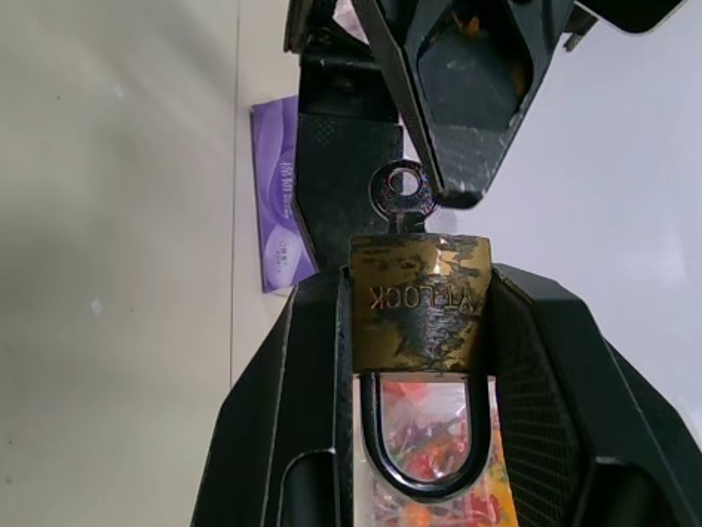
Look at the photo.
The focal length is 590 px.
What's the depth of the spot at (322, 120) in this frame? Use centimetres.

Somewhere near 13.8 centimetres.

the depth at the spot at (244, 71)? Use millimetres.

391 millimetres from the camera.

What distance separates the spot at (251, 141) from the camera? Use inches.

It's roughly 15.2 inches from the lens.

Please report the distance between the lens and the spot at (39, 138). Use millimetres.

The depth is 202 millimetres.

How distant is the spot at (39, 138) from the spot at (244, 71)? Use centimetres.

Around 21.1 centimetres.

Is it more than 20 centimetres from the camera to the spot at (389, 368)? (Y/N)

N

